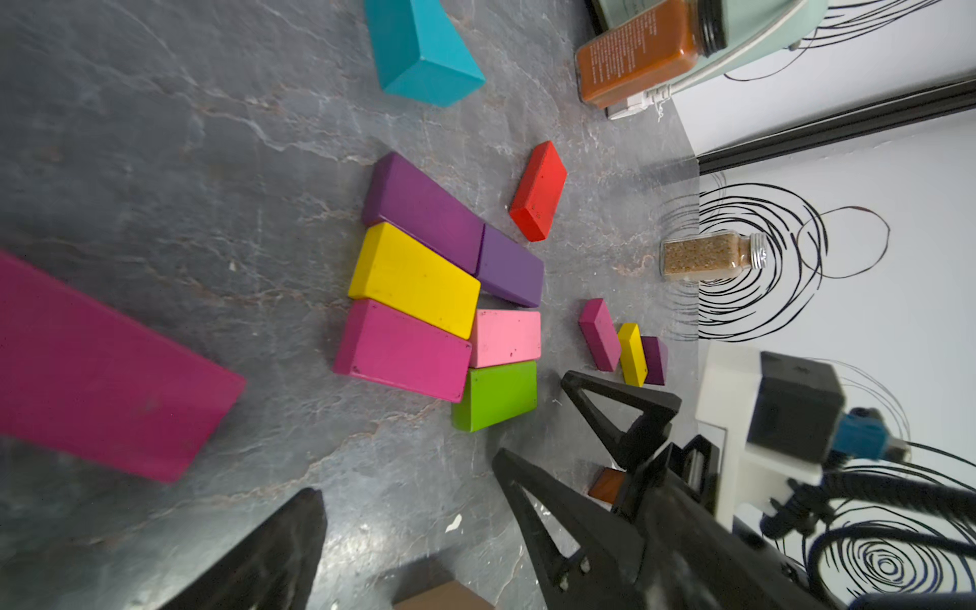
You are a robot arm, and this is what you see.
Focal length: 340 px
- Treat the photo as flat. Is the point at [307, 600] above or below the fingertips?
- Below.
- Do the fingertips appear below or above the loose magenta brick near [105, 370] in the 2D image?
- Below.
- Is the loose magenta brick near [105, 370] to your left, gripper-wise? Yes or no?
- Yes.
